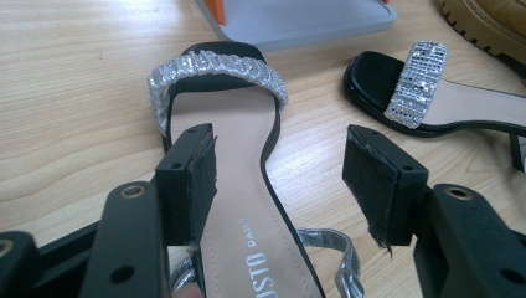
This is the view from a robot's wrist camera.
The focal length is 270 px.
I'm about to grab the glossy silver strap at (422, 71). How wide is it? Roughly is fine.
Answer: I'd estimate 3 cm.
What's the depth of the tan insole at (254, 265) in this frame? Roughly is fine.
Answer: Estimated at 12 cm.
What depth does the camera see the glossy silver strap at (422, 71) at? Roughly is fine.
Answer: Approximately 23 cm.
